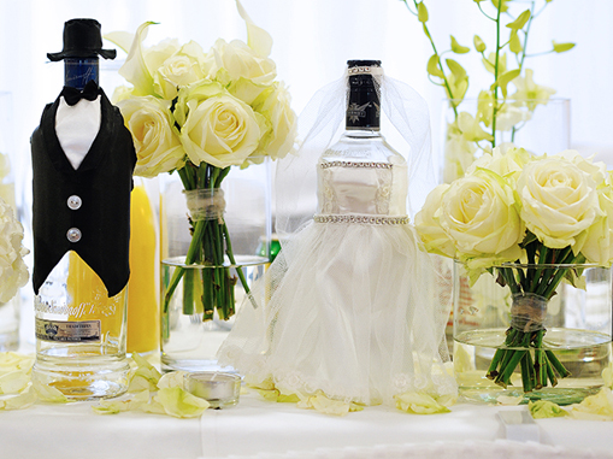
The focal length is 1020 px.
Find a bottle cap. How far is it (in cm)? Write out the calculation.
Position in the image: (363, 95)
Opposite edges: (363, 129), (364, 60)
Span in the image = √((364 - 363)² + (129 - 60)²) = 69 px
Real span ≈ 6.2 cm
Depth = focal length × real span / span in the image = 1020 × 6.2 / 69 = 91.7 cm
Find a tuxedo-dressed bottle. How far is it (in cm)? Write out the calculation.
Position in the image: (82, 234)
Opposite edges: (82, 21), (82, 396)
Span in the image = 396 - 21 = 375 px
Real span ≈ 32.5 cm
Depth = focal length × real span / span in the image = 1020 × 32.5 / 375 = 88.4 cm
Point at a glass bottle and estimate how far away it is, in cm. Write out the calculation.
Position in the image: (81, 310)
Opposite edges: (76, 59), (81, 399)
Span in the image = √((81 - 76)² + (399 - 59)²) = 340 px
Real span ≈ 30.1 cm
Depth = focal length × real span / span in the image = 1020 × 30.1 / 340 = 90.3 cm
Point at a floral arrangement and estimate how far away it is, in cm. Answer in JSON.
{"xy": [205, 133], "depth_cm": 89.6}
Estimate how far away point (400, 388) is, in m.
0.884
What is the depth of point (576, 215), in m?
0.827
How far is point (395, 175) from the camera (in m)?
0.925
